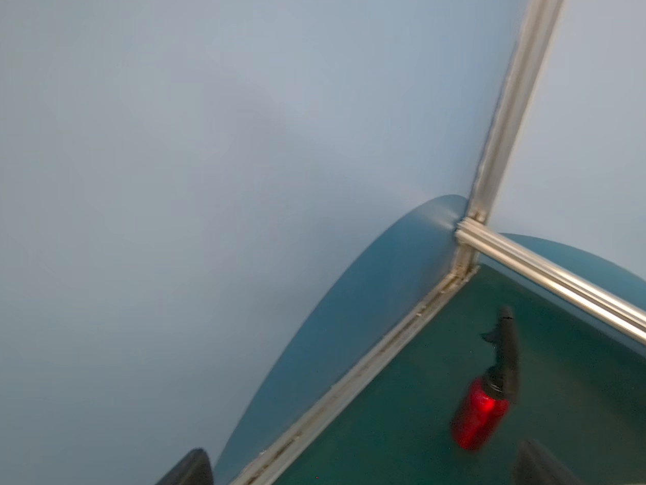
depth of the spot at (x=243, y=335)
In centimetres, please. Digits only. 32.1
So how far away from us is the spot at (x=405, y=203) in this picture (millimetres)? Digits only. 417
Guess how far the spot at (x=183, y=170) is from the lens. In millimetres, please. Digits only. 215
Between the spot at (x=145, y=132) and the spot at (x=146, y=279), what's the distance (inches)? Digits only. 3.4
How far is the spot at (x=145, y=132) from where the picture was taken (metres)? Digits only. 0.193
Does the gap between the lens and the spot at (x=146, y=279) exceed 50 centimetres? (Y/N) N.
